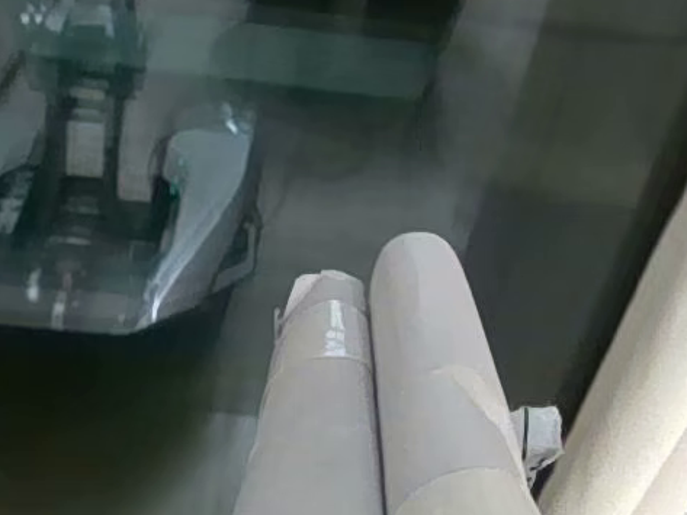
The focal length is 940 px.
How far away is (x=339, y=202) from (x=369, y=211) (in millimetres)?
23

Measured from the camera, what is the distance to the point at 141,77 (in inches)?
24.34

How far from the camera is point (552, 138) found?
2.058ft

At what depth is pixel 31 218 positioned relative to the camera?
2.270 ft

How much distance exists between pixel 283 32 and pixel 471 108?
128 mm

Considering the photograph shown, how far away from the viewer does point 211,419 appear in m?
0.819

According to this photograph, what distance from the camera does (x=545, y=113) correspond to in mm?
617

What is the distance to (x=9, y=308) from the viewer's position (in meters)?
0.749

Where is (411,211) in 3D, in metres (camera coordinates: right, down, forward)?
(0.046, -0.031, 0.672)

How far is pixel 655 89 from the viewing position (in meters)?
0.598

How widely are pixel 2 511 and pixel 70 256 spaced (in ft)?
1.156

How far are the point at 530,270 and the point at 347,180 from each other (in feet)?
0.502

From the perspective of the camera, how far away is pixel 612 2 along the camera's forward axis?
56.9 centimetres

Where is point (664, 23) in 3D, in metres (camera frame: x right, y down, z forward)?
(0.186, -0.135, 0.574)

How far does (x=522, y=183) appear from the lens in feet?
2.138

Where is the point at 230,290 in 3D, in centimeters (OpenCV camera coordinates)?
(-8.9, 2.7, 72.8)

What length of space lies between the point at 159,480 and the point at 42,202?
32.1 centimetres
